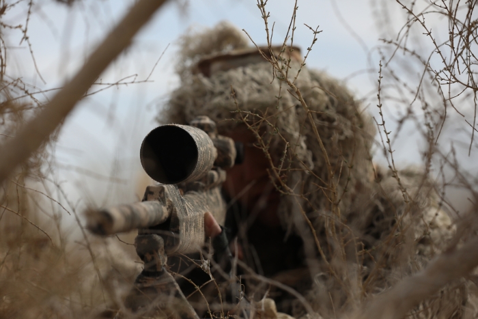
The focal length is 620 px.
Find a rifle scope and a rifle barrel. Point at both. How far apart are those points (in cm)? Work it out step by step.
Rifle scope: pixel (177, 154), depth ≈ 71.6 cm
Rifle barrel: pixel (126, 217), depth ≈ 56.5 cm
Difference across the image ≈ 6.7 cm
Depth difference = 71.6 - 56.5 = 15.1 cm
Total distance = √(difference across the image² + depth difference²) = √(6.7² + 15.1²) = 16.5 cm
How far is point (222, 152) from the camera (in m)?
0.887
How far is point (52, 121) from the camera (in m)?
0.494
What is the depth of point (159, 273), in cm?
66.5
